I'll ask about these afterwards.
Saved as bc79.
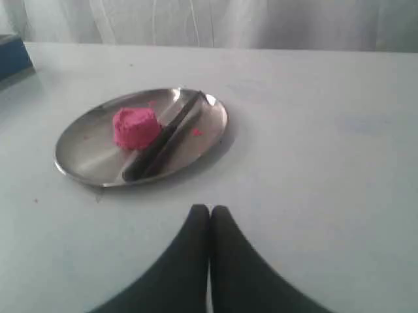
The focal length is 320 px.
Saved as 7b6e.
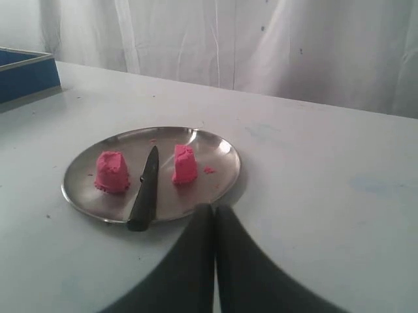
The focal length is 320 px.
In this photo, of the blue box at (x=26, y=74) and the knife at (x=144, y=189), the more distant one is the blue box.
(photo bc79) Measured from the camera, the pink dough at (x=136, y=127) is 443 millimeters away.
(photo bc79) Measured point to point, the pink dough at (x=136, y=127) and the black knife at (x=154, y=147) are 38 millimeters apart.
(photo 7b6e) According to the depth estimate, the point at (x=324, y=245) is 352 millimeters from the camera.
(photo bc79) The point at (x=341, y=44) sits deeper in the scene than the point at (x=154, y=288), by 684 millimeters.
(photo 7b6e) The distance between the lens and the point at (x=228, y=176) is 466 millimeters.
